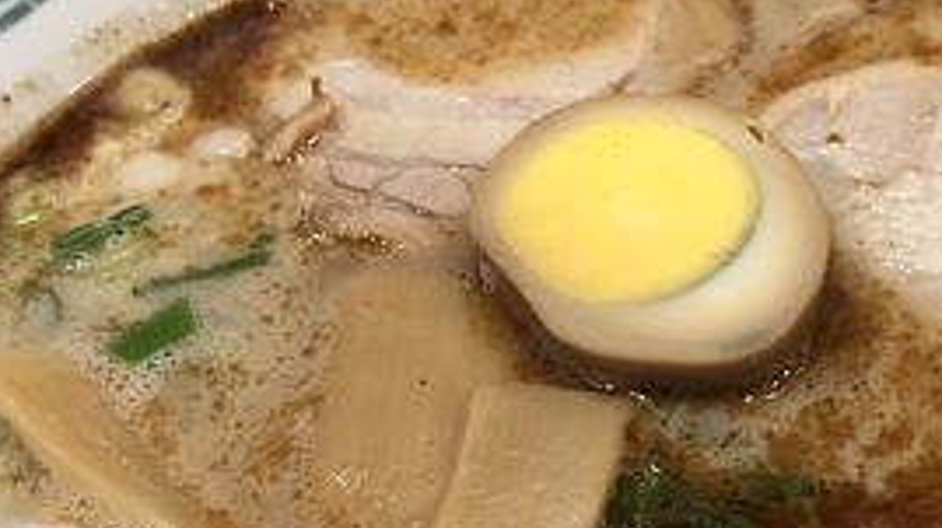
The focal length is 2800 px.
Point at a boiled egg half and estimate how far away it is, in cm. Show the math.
Location: (656, 239)
Opposite edges: (478, 183), (817, 291)
Span in the image = √((817 − 478)² + (291 − 183)²) = 356 px
Physical span ≈ 4.5 cm
Depth = focal length × physical span / span in the image = 2800 × 4.5 / 356 = 35.4 cm
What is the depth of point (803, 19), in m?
0.405
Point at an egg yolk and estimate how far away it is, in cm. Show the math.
Location: (628, 208)
Opposite edges: (499, 218), (758, 197)
Span in the image = √((758 − 499)² + (218 − 197)²) = 260 px
Physical span ≈ 3.3 cm
Depth = focal length × physical span / span in the image = 2800 × 3.3 / 260 = 35.5 cm
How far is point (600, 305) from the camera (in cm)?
35.4
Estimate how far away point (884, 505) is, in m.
0.340
